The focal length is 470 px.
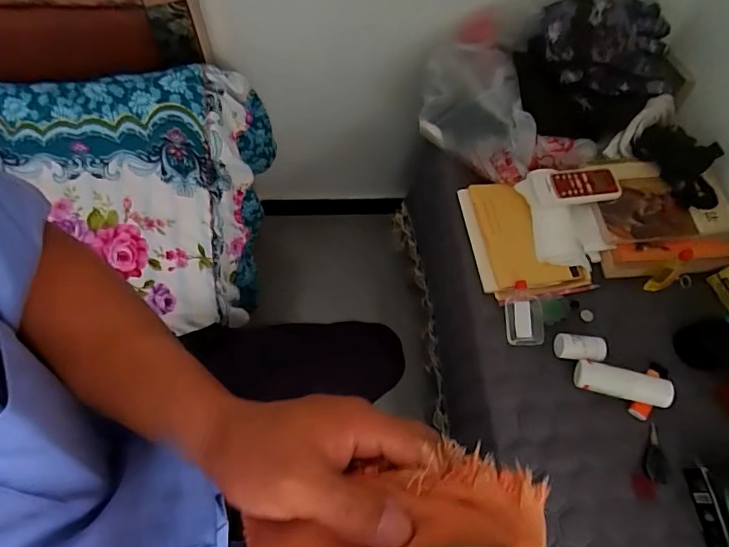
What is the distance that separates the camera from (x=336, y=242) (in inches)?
52.58

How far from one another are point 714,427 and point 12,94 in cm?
114.0

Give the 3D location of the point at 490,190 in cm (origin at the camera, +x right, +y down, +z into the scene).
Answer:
(20.0, -13.2, 75.3)

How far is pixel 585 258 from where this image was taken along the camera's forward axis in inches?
27.69

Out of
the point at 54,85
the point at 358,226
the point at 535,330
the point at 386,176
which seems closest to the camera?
the point at 535,330

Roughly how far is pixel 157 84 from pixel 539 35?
612mm

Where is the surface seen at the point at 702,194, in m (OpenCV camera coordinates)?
(0.522, -0.123, 0.732)

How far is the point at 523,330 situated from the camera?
674 mm

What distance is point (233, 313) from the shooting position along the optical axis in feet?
2.35

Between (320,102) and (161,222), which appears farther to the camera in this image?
(320,102)

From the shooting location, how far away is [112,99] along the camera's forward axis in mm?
714

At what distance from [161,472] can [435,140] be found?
626mm

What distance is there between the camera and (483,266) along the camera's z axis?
71.5 centimetres

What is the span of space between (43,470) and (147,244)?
1.590 ft

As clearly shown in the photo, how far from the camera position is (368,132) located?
1.07 metres

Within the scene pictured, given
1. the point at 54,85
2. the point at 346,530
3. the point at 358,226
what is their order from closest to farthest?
the point at 346,530 → the point at 54,85 → the point at 358,226

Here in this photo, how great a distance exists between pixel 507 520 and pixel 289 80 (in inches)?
35.35

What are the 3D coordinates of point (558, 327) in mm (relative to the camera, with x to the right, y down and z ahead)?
(277, 77, 675)

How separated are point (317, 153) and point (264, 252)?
0.33 meters

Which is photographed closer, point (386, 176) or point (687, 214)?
point (687, 214)

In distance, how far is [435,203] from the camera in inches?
35.34

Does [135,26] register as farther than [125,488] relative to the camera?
Yes

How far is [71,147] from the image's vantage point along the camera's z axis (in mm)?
723
